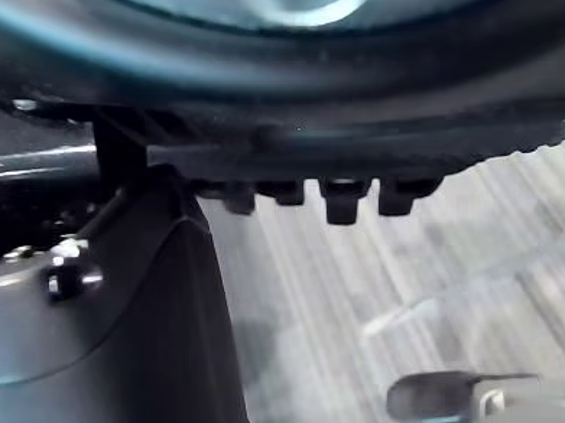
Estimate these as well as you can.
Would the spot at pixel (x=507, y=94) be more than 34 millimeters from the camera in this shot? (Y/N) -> Y.
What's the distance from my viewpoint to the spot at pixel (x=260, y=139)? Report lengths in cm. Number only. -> 6.9
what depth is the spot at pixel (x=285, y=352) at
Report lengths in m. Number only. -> 0.600
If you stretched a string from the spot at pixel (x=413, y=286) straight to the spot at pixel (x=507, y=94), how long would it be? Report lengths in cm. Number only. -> 53.9
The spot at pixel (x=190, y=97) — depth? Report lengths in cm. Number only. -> 5.7
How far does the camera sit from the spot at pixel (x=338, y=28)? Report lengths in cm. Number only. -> 5.4
